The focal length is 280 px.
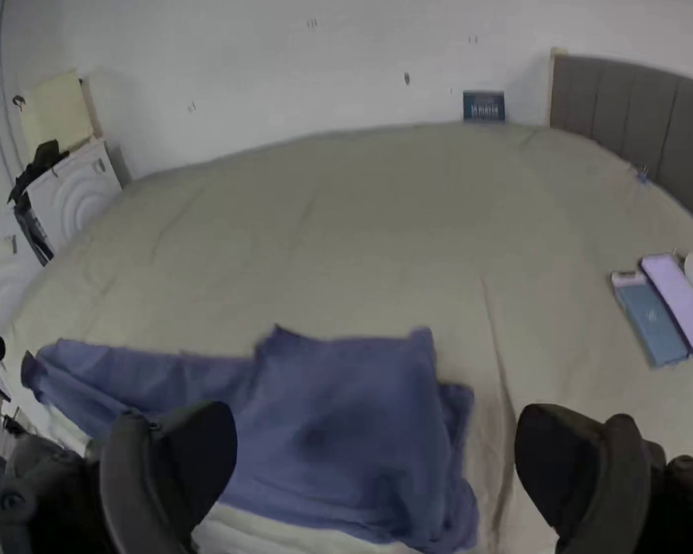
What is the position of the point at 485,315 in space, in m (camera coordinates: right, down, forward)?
(0.149, 0.042, 0.275)

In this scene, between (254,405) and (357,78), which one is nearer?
(254,405)

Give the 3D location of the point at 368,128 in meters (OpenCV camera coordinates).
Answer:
(0.077, -0.611, 1.051)

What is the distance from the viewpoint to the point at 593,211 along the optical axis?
1.150ft

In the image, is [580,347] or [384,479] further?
[580,347]

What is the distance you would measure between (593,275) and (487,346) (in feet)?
0.650

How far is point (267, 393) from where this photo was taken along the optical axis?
0.815 ft

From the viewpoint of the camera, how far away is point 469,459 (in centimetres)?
17.8

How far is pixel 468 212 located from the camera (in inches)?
16.34

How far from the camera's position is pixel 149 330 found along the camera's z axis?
0.347 meters

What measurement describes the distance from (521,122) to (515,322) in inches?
43.92

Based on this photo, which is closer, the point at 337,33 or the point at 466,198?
the point at 466,198

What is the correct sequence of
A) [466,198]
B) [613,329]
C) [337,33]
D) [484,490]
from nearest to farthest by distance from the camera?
1. [484,490]
2. [613,329]
3. [466,198]
4. [337,33]

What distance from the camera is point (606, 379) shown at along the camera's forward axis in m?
0.182

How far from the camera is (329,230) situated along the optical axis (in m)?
0.443

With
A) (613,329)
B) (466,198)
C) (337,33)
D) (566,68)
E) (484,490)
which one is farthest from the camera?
(337,33)

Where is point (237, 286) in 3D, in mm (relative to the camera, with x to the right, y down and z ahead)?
(-155, 14, 382)

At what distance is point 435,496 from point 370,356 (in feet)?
0.449

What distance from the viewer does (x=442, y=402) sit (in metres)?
0.213

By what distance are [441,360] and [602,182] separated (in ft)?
1.775

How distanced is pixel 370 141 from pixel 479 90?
0.548 metres

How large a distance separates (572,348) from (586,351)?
1.9cm

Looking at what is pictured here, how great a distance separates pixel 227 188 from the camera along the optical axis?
70.7 centimetres
